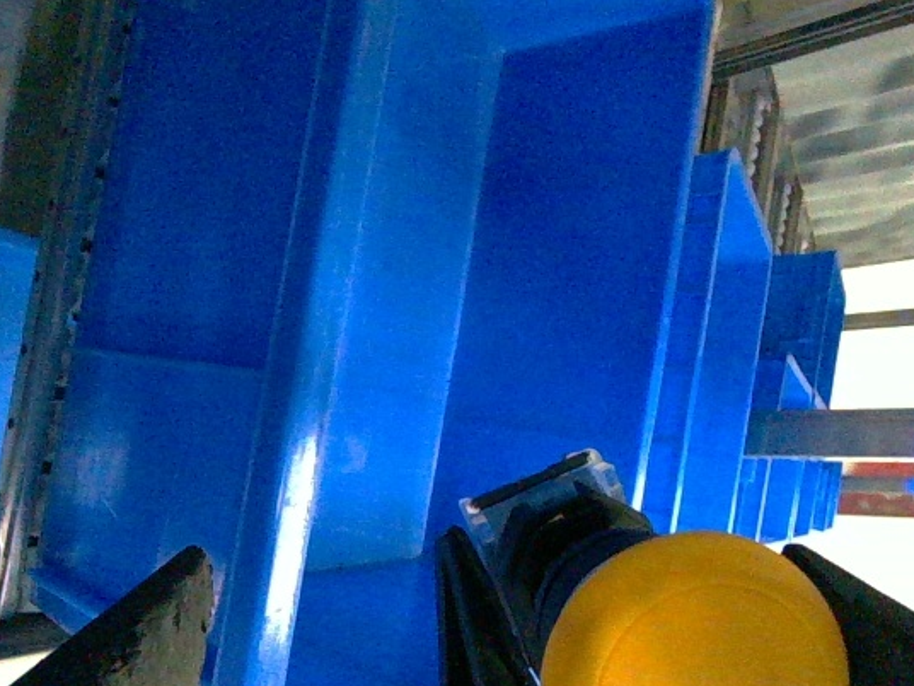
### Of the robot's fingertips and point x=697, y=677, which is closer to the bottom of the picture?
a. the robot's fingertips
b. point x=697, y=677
b

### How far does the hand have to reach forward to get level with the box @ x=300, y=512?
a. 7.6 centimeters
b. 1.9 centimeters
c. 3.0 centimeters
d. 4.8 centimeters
a

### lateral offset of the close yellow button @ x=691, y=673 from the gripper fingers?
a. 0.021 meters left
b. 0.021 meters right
b

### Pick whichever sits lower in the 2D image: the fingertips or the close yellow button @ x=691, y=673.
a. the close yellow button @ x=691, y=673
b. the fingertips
a

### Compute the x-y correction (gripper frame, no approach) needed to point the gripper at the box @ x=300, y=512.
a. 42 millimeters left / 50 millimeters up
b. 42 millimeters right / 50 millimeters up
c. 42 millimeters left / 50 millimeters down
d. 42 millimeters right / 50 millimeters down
c

